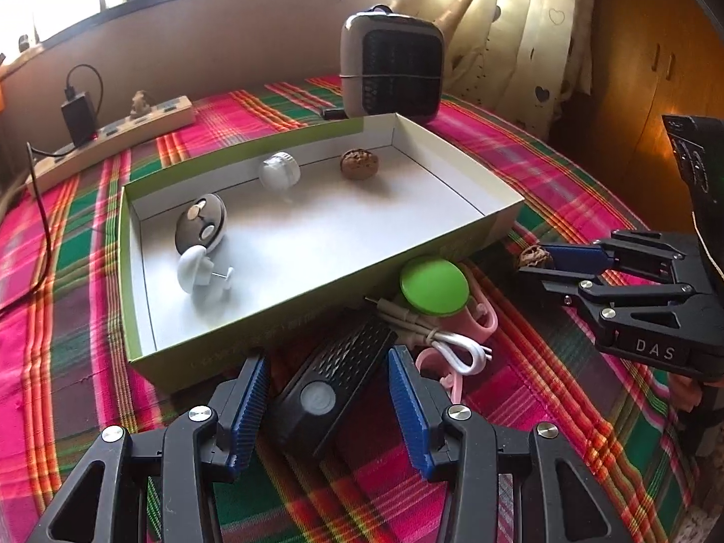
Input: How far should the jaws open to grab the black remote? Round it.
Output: Around 0.02 m
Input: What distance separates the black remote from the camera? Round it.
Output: Around 0.11 m
